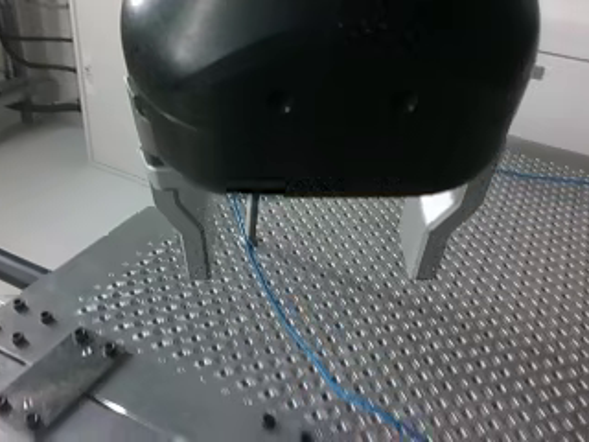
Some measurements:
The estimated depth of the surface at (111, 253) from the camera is 54.8 centimeters.
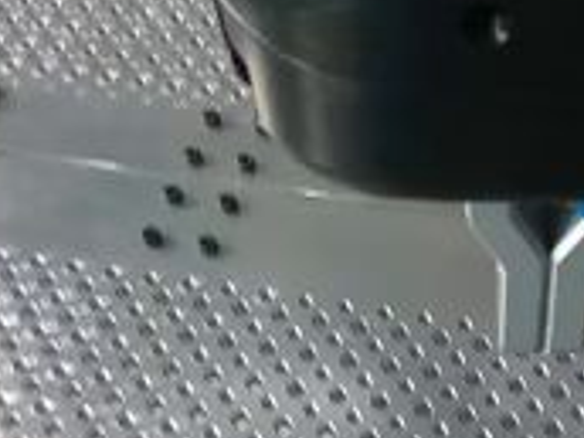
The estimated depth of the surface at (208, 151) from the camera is 58.9 centimeters.
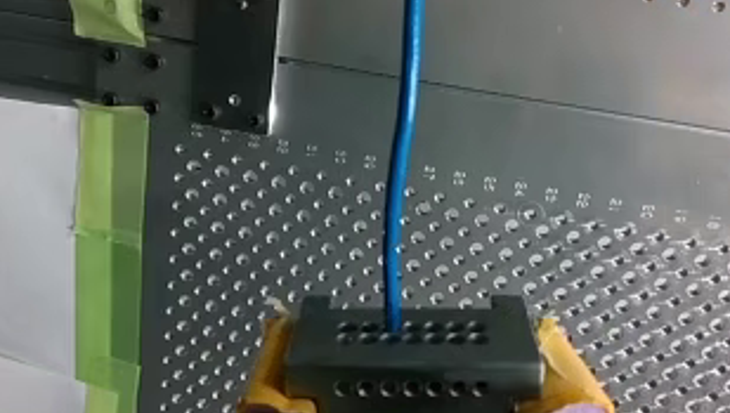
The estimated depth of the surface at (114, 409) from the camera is 55.4 centimeters.
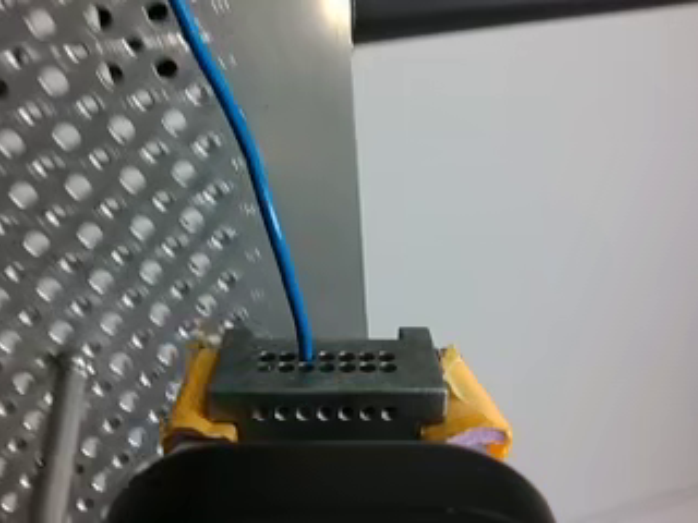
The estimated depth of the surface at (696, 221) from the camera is 121.7 centimeters.
